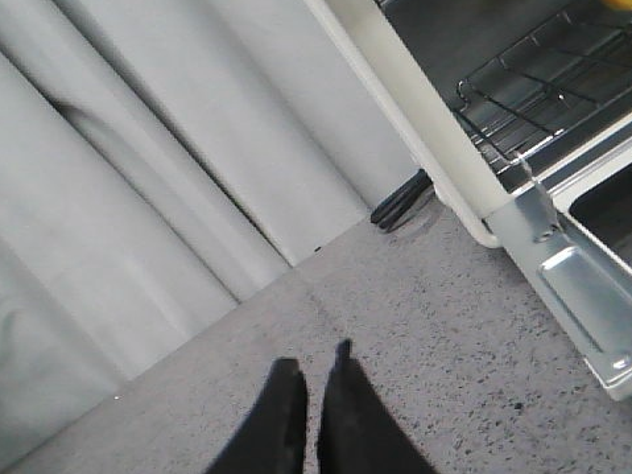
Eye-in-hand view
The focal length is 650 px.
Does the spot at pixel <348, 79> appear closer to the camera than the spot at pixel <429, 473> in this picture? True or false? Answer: false
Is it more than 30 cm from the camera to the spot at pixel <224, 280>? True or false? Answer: true
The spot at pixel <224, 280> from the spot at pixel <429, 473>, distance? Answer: 65.0 cm
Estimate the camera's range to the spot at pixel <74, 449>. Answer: 65.9 cm
